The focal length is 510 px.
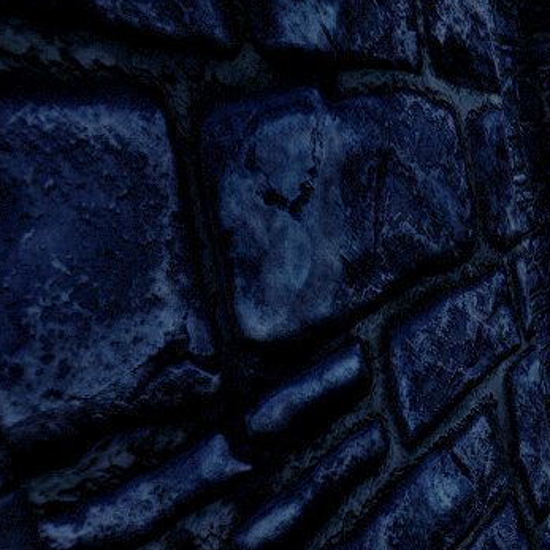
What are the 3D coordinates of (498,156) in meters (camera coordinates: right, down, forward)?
(0.97, -0.50, 2.20)

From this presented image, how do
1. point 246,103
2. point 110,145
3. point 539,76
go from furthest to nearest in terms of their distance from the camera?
1. point 539,76
2. point 246,103
3. point 110,145

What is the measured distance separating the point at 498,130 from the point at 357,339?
1.39 metres

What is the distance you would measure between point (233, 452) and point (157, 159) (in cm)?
59

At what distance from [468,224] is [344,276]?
0.82 meters

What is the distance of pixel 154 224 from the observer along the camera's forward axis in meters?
0.98

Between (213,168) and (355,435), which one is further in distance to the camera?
(355,435)

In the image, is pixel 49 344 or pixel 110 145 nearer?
pixel 49 344

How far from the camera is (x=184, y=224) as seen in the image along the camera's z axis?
1.02 m

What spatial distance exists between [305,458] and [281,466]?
8 centimetres

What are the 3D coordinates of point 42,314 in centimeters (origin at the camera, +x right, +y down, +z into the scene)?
(-36, 7, 82)

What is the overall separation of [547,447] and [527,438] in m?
0.30

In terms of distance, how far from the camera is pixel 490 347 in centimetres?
196

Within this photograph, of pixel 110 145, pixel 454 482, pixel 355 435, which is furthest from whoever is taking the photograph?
pixel 454 482

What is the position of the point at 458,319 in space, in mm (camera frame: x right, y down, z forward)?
(675, 168, 1794)

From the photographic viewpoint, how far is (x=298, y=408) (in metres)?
1.17

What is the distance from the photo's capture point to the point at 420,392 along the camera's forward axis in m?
1.56

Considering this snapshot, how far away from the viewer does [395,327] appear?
150 centimetres

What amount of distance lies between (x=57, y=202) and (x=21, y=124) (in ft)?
0.39

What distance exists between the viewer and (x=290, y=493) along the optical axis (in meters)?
1.12

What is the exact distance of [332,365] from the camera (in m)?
1.27

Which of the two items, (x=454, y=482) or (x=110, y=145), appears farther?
(x=454, y=482)

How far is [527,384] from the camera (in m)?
2.21
